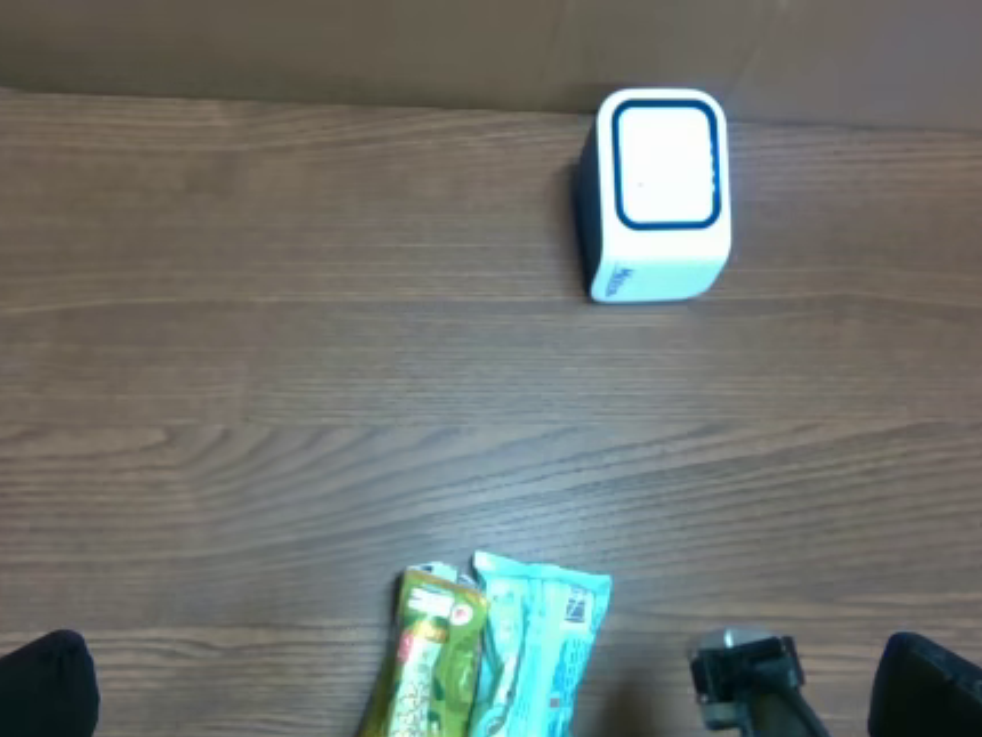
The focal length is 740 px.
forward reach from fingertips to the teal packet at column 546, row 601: 280mm.
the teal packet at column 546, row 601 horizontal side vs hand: Right.
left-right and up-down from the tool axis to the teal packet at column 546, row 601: 44mm to the right, 226mm down.
